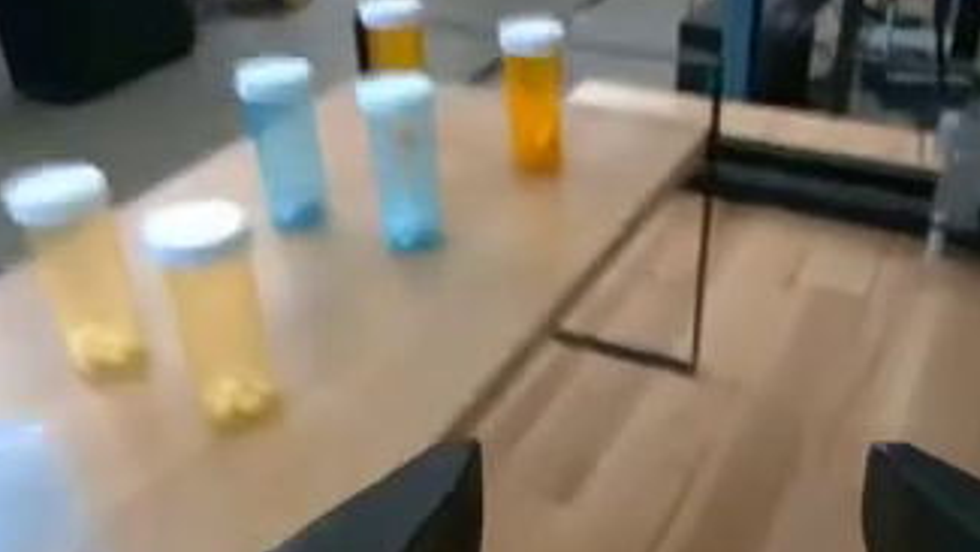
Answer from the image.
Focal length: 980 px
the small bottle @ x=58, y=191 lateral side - Left
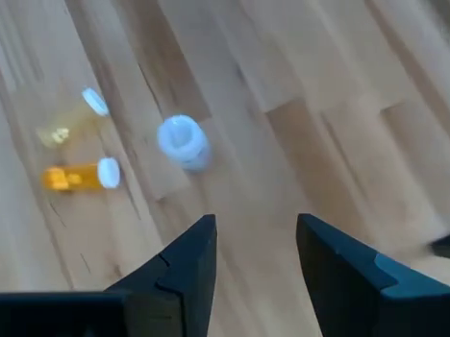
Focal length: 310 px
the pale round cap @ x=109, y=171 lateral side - Left
